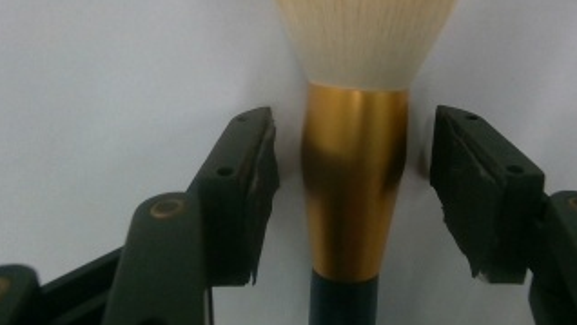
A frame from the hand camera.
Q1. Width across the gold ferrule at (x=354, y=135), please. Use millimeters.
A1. About 18 millimeters across.

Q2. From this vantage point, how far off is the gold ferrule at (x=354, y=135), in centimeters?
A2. I'd estimate 7.2 centimeters.

